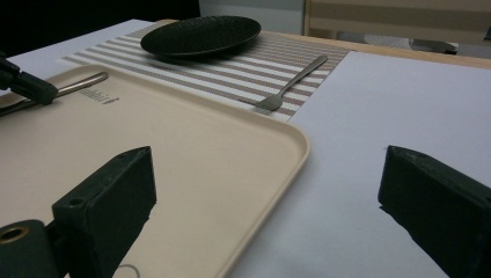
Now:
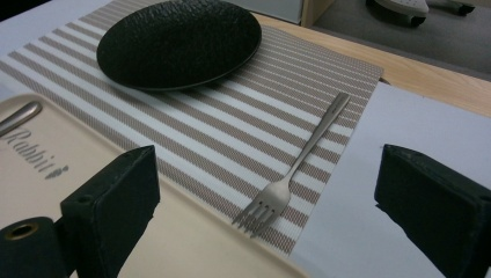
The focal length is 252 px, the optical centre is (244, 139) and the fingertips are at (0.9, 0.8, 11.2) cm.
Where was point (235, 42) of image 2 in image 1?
[241, 35]
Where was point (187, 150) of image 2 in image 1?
[205, 87]
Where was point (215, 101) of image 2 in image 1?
[226, 65]
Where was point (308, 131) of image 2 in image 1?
[295, 74]
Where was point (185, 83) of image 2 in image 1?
[201, 50]
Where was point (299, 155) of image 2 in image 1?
[287, 84]
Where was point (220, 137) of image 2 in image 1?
[230, 80]
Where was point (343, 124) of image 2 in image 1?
[322, 70]
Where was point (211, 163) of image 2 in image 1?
[223, 92]
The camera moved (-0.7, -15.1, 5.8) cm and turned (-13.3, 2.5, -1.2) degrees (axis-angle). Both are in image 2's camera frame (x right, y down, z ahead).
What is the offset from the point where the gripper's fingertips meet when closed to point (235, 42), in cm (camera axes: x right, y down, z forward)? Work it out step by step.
Same point in image 1: (241, 35)
Lens distortion: small
Without the rotation = (241, 35) rotated by (13.3, -2.5, 1.2) degrees = (232, -43)
Shift in y = -43 - 42 = -85 px
Pixels from centre = -43 - 139 = -182 px
Depth = (focal length * move down - pixels from centre * move ahead) / shift = (252 * (-15.1) - (-182) * 5.8) / (-85) = (-3805.2 - (-1055.6)) / (-85) = -2749.6 / (-85) = 32.3 cm
Right of the camera = (x - centre x) * depth / focal length = (235 - 244) * 32.3 / 252 = -1.2 cm
Down from the camera = (y - centre y) * depth / focal length = (42 - 139) * 32.3 / 252 = -12.4 cm
From the fingertips = (right, down, depth) - fingertips = (-1.2, -12.4, 32.3) - (0.9, 0.8, 11.2) = (-2.1, -13.2, 21.1) cm
Between the fingers? no
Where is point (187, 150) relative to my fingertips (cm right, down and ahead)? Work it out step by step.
Same point in image 1: (205, 87)
Lens distortion: small
Without the rotation = (205, 87) rotated by (13.3, -2.5, 1.2) degrees = (192, 20)
Shift in y = 20 - 150 = -130 px
Pixels from centre = 20 - 139 = -119 px
Depth = (focal length * move down - pixels from centre * move ahead) / shift = (252 * (-15.1) - (-119) * 5.8) / (-130) = (-3805.2 - (-690.2)) / (-130) = -3115 / (-130) = 24.0 cm
Right of the camera = (x - centre x) * depth / focal length = (187 - 244) * 24.0 / 252 = -5.4 cm
Down from the camera = (y - centre y) * depth / focal length = (150 - 139) * 24.0 / 252 = 1.0 cm
From the fingertips = (right, down, depth) - fingertips = (-5.4, 1.0, 24.0) - (0.9, 0.8, 11.2) = (-6.3, 0.2, 12.8) cm
Between the fingers? no
